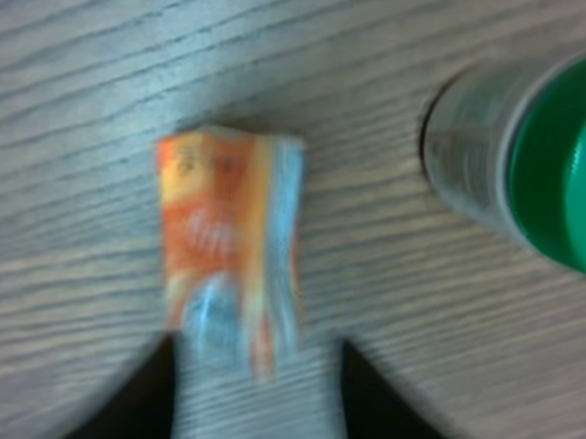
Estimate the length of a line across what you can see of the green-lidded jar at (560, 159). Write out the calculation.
Real size ≈ 5.9 cm
Opposite edges: (560, 54), (560, 261)
Size in pixels = 261 - 54 = 207 px
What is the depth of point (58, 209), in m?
0.180
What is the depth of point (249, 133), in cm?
17.8
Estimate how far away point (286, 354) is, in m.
0.203
